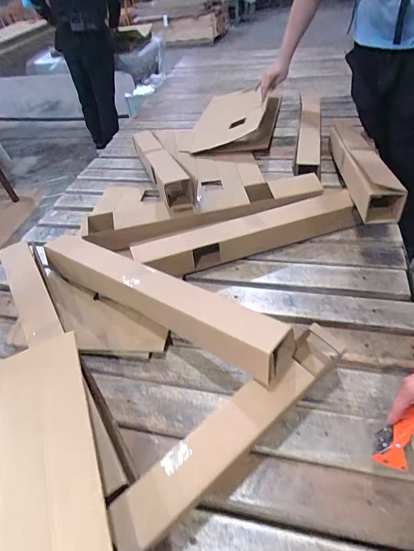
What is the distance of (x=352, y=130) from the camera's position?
1.431m

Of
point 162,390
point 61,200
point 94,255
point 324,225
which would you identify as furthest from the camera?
point 61,200

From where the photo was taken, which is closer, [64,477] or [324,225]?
[64,477]

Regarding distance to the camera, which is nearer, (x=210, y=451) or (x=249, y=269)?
(x=210, y=451)

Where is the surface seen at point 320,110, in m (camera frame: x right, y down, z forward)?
(0.481, -0.700, 1.518)

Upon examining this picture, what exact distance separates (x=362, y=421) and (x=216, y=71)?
6.660 ft

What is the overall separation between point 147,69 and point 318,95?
1308 mm

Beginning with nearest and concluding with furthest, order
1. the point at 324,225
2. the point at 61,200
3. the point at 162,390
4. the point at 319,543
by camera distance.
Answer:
1. the point at 319,543
2. the point at 162,390
3. the point at 324,225
4. the point at 61,200

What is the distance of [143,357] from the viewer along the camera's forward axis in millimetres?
790

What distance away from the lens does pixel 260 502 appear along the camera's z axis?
1.921ft

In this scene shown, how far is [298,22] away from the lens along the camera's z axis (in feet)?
4.154

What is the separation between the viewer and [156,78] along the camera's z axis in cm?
218.9

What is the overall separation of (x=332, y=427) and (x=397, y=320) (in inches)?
11.73

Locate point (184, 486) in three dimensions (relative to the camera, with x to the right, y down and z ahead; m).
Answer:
(-0.034, 0.318, 0.540)

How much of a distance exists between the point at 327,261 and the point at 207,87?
4.908 feet

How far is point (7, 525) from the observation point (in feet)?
1.642

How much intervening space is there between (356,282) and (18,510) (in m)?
0.810

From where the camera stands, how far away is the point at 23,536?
49.4 cm

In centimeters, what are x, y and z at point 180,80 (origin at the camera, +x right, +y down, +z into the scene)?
(-15.4, -112.1, 205.5)

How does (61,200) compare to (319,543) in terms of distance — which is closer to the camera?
(319,543)

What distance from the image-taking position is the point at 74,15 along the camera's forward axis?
2005 mm

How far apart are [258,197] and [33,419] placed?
0.786 metres

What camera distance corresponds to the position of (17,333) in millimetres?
856
